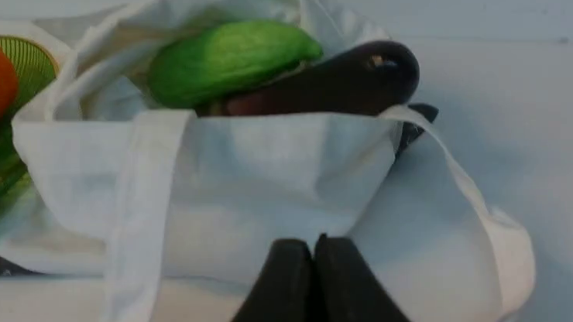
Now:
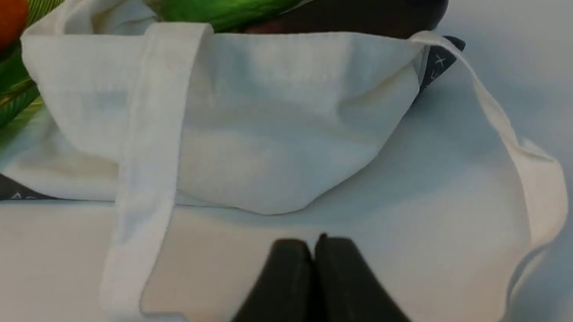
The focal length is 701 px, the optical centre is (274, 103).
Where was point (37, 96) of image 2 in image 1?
[27, 175]
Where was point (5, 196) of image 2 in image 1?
out of view
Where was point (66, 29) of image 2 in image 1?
[56, 115]
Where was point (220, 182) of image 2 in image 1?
[204, 256]
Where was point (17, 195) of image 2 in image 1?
[7, 272]
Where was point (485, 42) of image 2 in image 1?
[459, 106]
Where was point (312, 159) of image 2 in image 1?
[292, 231]
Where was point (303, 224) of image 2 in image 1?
hidden
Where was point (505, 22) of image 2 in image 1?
[477, 86]
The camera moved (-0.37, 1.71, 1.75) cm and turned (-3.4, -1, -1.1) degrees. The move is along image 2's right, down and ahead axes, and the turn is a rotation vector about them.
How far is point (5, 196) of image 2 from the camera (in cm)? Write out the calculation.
Match in image 1: out of view, so can't triangulate
Estimated depth ≈ 35.1 cm
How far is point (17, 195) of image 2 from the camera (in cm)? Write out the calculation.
Match in image 1: (7, 272)
Lens distortion: small
Without the rotation = (7, 272) rotated by (3.4, 1, 1.1) degrees = (21, 223)
Disparity in y = 223 − 195 = 28 px
Pixels from centre = 223 − 103 = 120 px
Depth = (focal length × move down − pixels from centre × move ahead) ÷ disparity = (701 × 1.71 − 120 × 1.75) ÷ 28 = (1198.71 − 210) ÷ 28 = 988.71 ÷ 28 = 35.3 cm
